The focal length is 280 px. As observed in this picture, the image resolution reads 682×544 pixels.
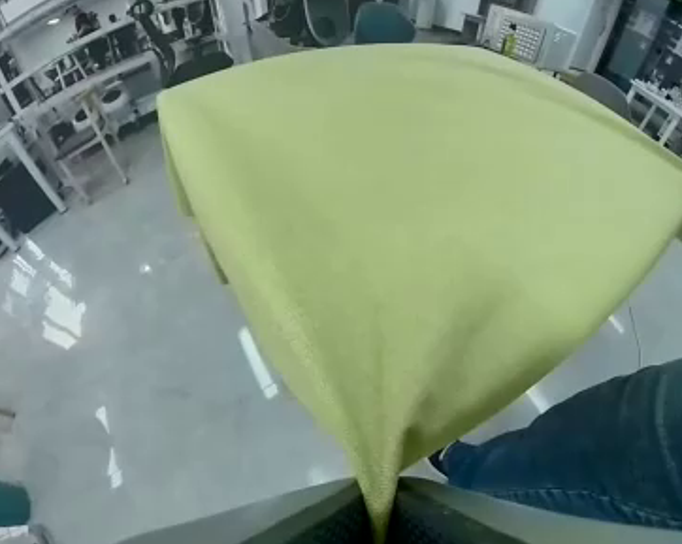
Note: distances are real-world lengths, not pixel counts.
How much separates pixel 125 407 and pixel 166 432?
0.26 metres

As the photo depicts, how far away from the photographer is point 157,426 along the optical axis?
0.98m

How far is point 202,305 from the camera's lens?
52.72 inches

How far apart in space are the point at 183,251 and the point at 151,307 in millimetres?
375

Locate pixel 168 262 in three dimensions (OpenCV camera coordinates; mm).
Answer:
(-967, -85, 1543)

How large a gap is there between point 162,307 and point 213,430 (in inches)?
27.60

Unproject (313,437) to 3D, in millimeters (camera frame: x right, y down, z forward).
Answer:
(-114, 603, 940)

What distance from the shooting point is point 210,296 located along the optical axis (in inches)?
53.92

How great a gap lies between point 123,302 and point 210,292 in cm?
54.0

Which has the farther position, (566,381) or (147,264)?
(147,264)

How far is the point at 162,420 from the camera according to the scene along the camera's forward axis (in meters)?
1.00

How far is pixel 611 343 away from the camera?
108.7 centimetres

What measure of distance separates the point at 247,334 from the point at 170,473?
66.0 cm

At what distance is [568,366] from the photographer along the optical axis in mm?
1032

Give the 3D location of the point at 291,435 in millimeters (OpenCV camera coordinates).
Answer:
(-200, 597, 946)

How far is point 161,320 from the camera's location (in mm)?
1303

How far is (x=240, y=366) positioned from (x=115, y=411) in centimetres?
63.8

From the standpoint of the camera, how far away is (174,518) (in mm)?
755

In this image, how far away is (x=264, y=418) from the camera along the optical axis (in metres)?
0.99
